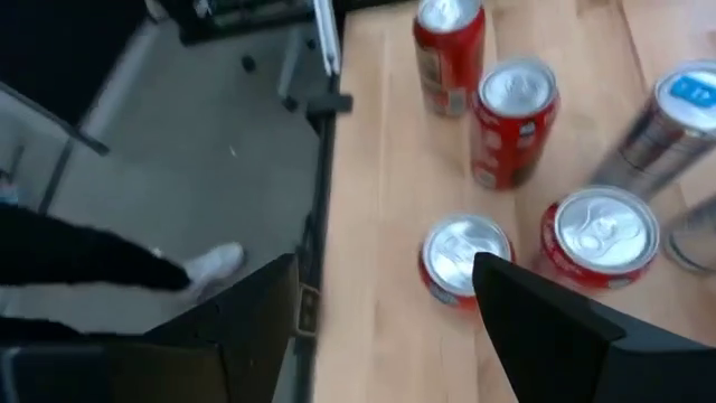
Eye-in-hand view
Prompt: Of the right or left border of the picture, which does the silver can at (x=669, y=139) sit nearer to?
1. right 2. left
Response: 1

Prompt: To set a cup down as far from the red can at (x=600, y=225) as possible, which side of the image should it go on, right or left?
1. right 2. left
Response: 2

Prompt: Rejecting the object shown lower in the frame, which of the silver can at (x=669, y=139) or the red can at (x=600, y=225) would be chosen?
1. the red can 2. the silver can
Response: 2

